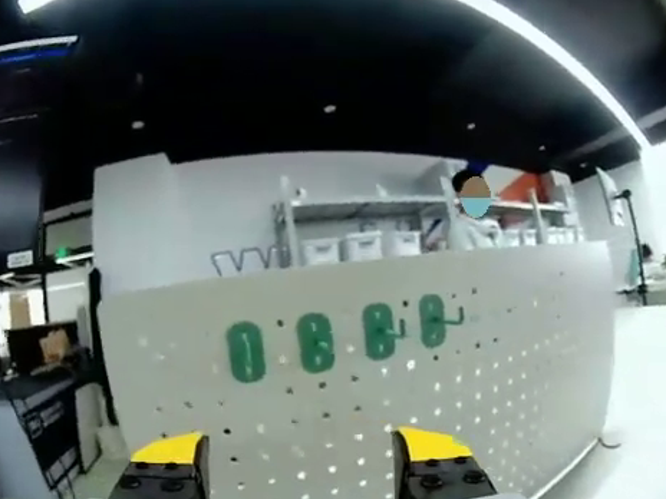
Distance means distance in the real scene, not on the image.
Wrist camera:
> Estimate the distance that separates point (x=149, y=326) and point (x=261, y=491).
161 millimeters.
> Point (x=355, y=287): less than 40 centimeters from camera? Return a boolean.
True
